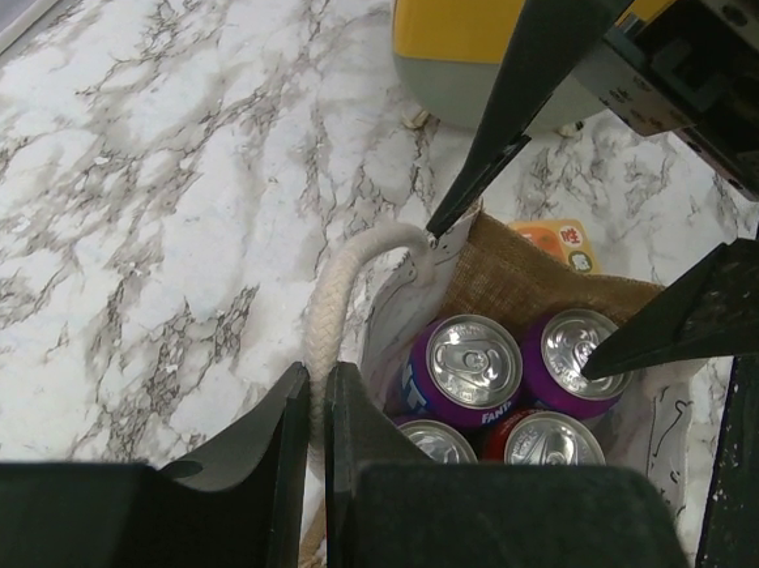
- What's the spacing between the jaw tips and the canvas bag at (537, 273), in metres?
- About 0.182 metres
